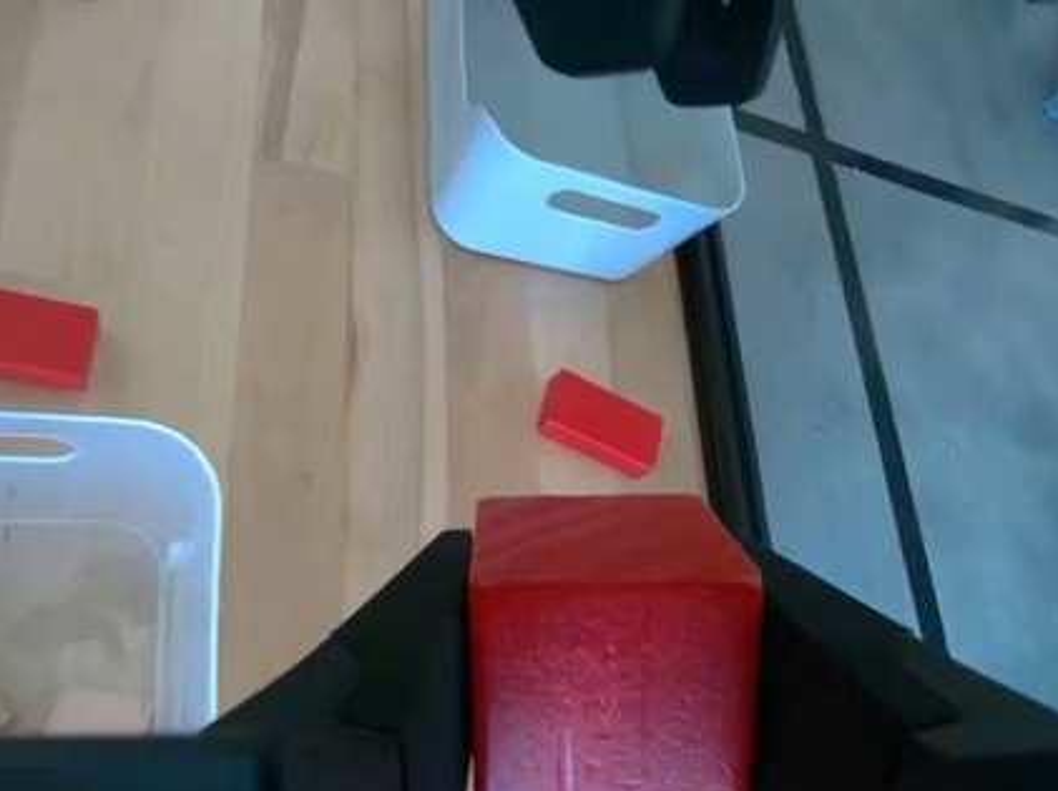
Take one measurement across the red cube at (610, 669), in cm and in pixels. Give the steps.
Real size ≈ 3.0 cm
Edges: (471, 669), (757, 669)
Size in pixels = 757 - 471 = 286 px
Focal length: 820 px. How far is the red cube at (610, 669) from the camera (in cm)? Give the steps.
Distance = focal length · real size / size in pixels = 820 · 3.0 / 286 = 8.6 cm
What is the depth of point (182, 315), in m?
0.339
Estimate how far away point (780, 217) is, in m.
1.860
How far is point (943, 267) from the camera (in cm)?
208.4
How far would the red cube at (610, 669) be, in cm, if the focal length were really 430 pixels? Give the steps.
Distance = focal length · real size / size in pixels = 430 · 3.0 / 286 = 4.5 cm
